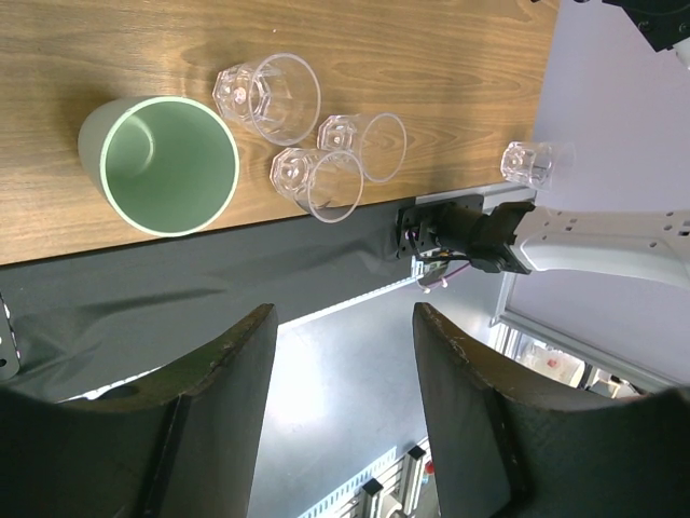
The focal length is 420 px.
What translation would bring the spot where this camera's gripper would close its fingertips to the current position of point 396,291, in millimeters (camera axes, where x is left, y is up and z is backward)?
(-73, -31, -452)

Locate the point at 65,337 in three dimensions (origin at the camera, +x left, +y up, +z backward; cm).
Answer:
(21.7, -6.2, -32.1)

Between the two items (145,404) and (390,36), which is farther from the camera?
(390,36)

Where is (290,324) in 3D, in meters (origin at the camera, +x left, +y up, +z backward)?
(0.064, -0.076, -0.480)

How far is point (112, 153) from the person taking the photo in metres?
0.306

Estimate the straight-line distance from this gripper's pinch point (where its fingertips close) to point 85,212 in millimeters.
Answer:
250

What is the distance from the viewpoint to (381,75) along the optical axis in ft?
1.499

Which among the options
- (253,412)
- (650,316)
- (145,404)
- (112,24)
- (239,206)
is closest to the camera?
(145,404)

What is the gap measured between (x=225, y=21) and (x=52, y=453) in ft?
1.174

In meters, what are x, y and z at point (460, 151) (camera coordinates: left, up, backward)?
(-0.166, 0.153, -0.608)

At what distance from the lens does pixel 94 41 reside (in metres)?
0.277

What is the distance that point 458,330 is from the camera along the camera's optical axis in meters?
0.115

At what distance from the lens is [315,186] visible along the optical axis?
415 millimetres

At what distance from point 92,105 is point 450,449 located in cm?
31.3

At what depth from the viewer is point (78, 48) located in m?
0.272

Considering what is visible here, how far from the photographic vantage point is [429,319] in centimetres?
12.5

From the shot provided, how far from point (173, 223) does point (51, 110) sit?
11.7 centimetres

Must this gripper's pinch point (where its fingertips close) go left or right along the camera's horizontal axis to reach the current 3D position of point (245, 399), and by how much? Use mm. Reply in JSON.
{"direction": "left", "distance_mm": 24}

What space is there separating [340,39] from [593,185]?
56.5 centimetres

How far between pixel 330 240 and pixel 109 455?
17.01 inches

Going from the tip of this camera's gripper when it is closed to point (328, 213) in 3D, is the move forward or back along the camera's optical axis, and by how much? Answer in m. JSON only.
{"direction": "forward", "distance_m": 0.240}

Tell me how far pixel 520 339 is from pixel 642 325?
313 mm

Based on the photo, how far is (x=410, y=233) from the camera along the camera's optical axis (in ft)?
1.840

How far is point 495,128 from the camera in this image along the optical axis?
65.3 cm

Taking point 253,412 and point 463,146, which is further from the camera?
point 463,146

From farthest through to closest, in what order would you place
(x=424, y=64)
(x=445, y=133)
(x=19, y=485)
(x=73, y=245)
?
(x=445, y=133) → (x=424, y=64) → (x=73, y=245) → (x=19, y=485)

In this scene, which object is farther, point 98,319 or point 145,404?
point 98,319
